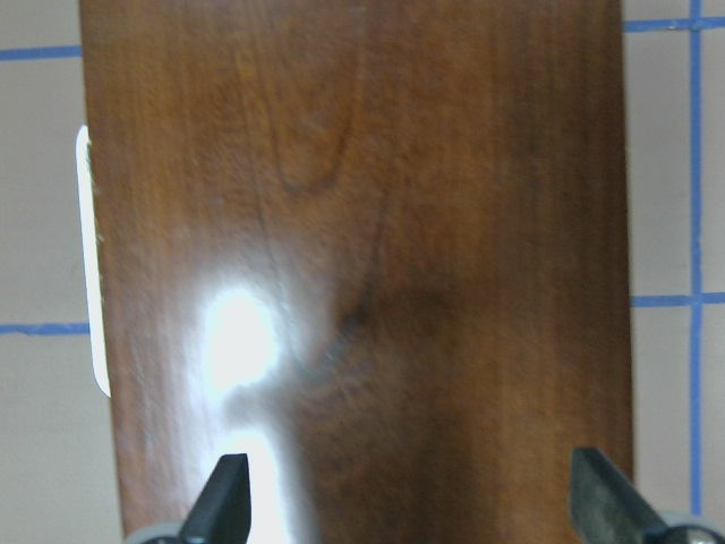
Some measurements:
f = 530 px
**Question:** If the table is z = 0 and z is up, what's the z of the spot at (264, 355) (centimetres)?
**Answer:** 0.0 cm.

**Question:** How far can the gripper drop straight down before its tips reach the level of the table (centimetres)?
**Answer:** 9.9 cm.

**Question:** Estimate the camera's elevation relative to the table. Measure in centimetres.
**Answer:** 25.5 cm.

